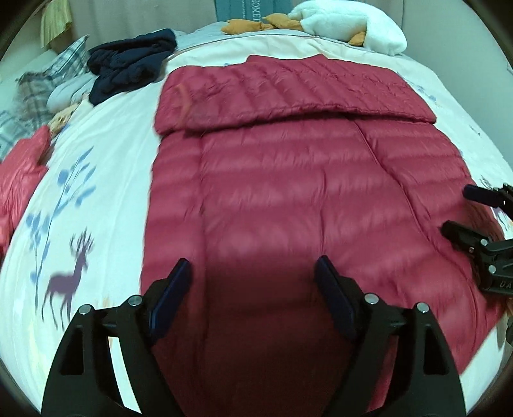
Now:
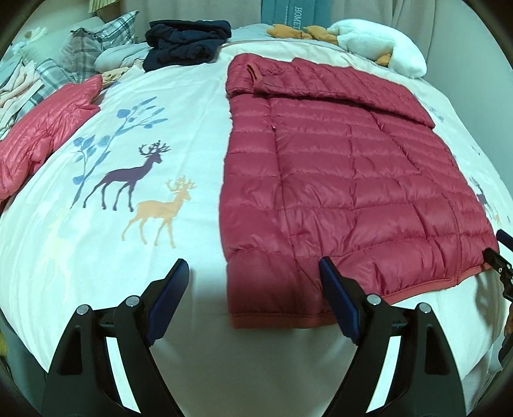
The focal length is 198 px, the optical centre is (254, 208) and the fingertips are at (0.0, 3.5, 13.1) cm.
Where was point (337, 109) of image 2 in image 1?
[305, 132]
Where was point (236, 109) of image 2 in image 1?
[158, 169]
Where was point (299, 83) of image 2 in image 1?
[244, 103]
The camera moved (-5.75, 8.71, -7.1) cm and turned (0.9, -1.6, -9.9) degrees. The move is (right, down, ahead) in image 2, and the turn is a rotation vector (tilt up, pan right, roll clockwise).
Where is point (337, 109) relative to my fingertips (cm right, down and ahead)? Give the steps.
Match in image 1: (305, 132)
Lens distortion: too large to triangulate
Depth by eye: about 24.8 cm
Right of the camera: about 12.4 cm
Down from the camera: about -14.7 cm
From the fingertips = (right, down, depth) - fingertips = (12.4, -14.7, 24.8) - (0.0, 3.5, 13.1) = (12.4, -18.2, 11.7) cm
Between the fingers? no
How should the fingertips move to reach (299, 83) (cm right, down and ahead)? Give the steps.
Match in image 1: (244, 103)
Lens distortion: too large to triangulate
Depth by eye: about 25.5 cm
Right of the camera: about 7.0 cm
Down from the camera: about -19.2 cm
From the fingertips = (right, down, depth) - fingertips = (7.0, -19.2, 25.5) - (0.0, 3.5, 13.1) = (7.0, -22.7, 12.4) cm
Between the fingers? no
